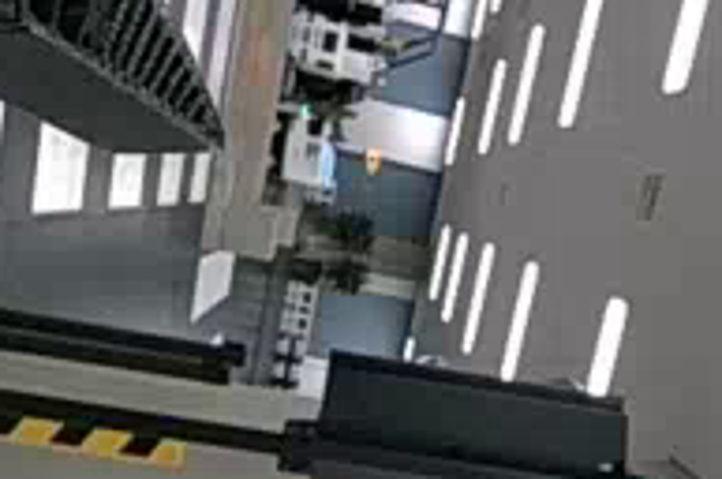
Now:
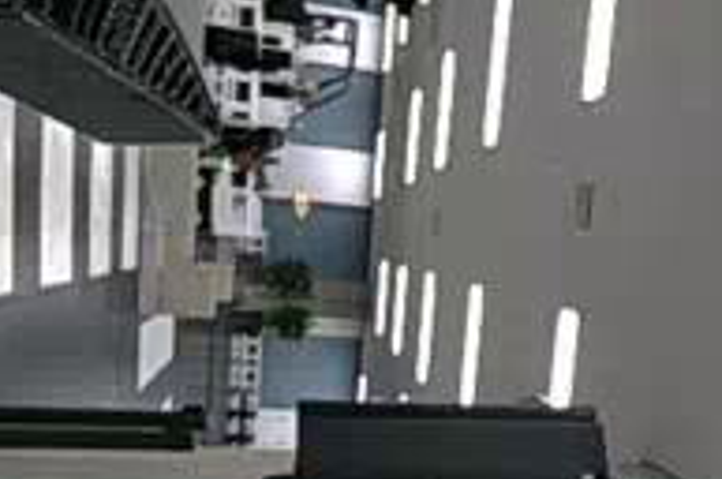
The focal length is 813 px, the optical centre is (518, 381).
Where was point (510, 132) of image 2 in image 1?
[587, 115]
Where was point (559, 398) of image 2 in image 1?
[597, 385]
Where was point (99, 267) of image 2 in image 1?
[167, 197]
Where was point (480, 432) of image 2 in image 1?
[506, 406]
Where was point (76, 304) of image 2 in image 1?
[141, 230]
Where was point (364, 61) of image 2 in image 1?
[454, 25]
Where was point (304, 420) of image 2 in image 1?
[334, 371]
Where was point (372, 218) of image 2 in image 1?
[440, 183]
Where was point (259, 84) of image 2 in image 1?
[347, 36]
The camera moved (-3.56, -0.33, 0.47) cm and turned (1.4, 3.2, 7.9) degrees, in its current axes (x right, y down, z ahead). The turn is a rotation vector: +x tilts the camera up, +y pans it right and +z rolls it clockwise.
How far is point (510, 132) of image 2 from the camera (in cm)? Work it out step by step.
Same point in image 1: (587, 115)
Lens distortion: small
Corrected for the turn = (587, 115) rotated by (-1.4, -3.2, -7.9) degrees = (506, 133)
Parallax in x = 506 − 510 = -4 px, too small to triangulate
Depth by eye ≈ 583.2 cm
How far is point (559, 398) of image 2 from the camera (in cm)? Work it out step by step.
Same point in image 1: (597, 385)
Lens distortion: small
Corrected for the turn = (597, 385) rotated by (-1.4, -3.2, -7.9) degrees = (553, 397)
Parallax in x = 553 − 559 = -6 px, too small to triangulate
Depth by eye ≈ 462.2 cm
